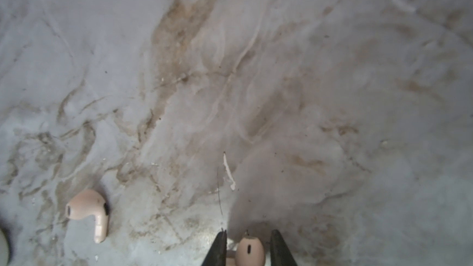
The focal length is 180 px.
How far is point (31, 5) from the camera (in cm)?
11.0
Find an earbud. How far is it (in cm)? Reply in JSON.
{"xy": [87, 203], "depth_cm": 10.6}
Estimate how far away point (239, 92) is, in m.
0.092
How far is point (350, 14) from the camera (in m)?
0.079
